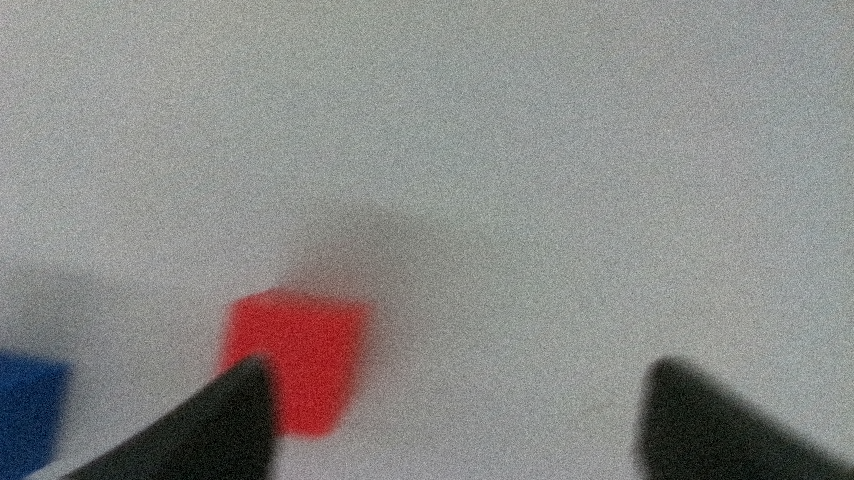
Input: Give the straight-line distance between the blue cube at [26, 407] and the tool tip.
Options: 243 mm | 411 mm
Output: 243 mm
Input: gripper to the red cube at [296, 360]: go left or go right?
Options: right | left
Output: left
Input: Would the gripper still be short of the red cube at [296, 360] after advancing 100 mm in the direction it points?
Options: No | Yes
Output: No
